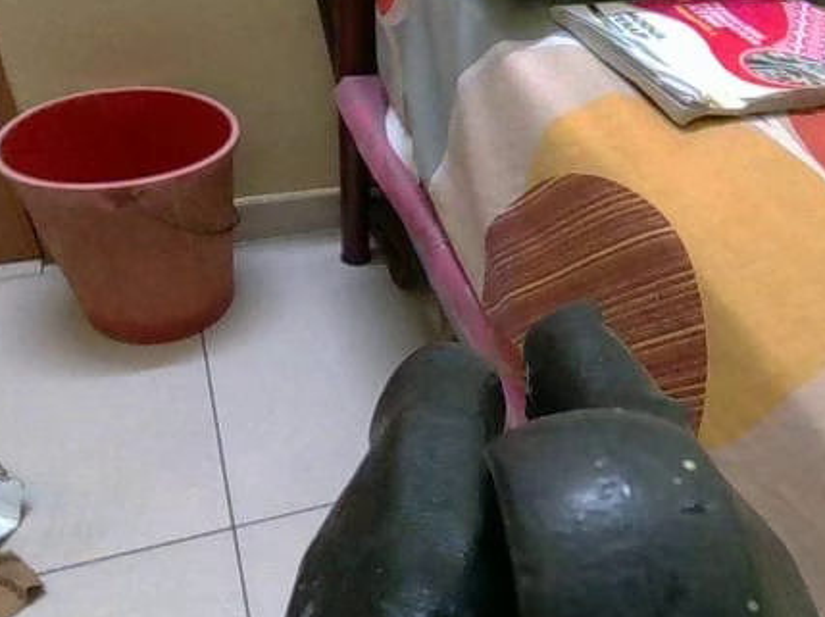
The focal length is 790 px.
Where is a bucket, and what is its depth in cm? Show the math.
Location: (137, 210)
Edges: (31, 215), (237, 215)
Size in the image = 237 − 31 = 206 px
Physical size ≈ 25.9 cm
Depth = focal length × physical size ÷ size in the image = 790 × 25.9 ÷ 206 = 99.3 cm
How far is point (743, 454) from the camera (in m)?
0.432
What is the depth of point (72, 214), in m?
0.962
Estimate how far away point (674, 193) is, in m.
0.508
